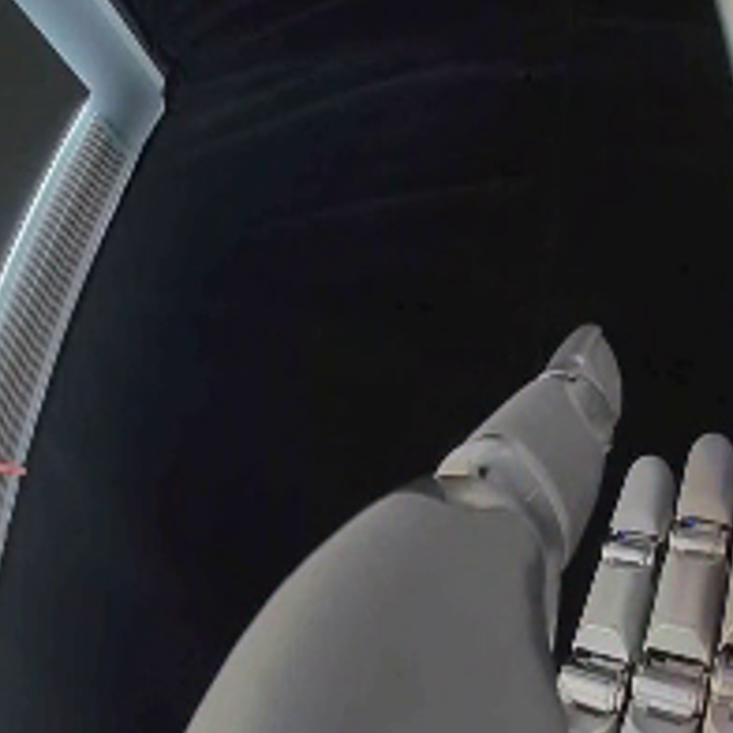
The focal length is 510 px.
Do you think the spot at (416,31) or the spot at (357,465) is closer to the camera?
the spot at (357,465)
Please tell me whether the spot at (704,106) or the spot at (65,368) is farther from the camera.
the spot at (65,368)
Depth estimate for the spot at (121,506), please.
roughly 0.985 m
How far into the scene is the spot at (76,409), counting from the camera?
roughly 1.195 m
